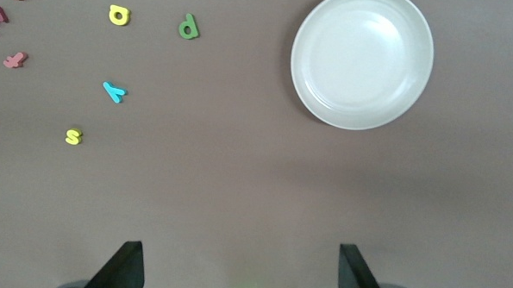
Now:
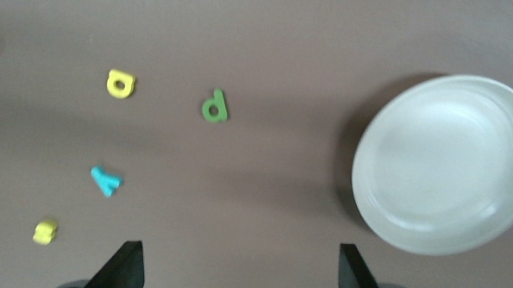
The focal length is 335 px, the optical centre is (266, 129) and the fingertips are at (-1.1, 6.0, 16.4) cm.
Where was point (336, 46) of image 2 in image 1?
out of view
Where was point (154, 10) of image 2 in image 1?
out of view
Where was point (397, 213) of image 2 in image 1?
[335, 102]
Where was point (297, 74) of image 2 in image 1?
out of view
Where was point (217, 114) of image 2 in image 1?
[190, 32]
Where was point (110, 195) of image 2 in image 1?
[119, 101]
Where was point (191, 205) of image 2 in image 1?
[179, 106]
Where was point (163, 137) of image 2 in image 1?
[153, 54]
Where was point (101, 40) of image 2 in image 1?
out of view
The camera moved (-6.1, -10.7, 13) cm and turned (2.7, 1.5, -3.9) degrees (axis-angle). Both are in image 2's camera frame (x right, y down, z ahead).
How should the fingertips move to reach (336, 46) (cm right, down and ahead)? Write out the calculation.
Same point in image 1: out of view, so can't triangulate
Depth by eye ≈ 33.1 cm
Right of the camera = (x − centre x) × depth ÷ focal length = (336 − 266) × 33.1 ÷ 335 = 6.9 cm
Down from the camera = (y − centre y) × depth ÷ focal length = (46 − 129) × 33.1 ÷ 335 = -8.2 cm
Offset = (right, down, depth) − fingertips = (6.9, -8.2, 33.1) − (-1.1, 6.0, 16.4) = (8.0, -14.2, 16.7) cm
If I closed now, would that point be between the fingertips? no
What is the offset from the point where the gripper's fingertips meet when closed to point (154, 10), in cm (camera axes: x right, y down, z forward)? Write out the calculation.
Same point in image 1: out of view, so can't triangulate
Depth by eye ≈ 32.0 cm
Right of the camera = (x − centre x) × depth ÷ focal length = (154 − 266) × 32.0 ÷ 335 = -10.7 cm
Down from the camera = (y − centre y) × depth ÷ focal length = (10 − 129) × 32.0 ÷ 335 = -11.4 cm
Offset = (right, down, depth) − fingertips = (-10.7, -11.4, 32.0) − (-1.1, 6.0, 16.4) = (-9.6, -17.4, 15.6) cm
If I closed now, would that point be between the fingertips? no
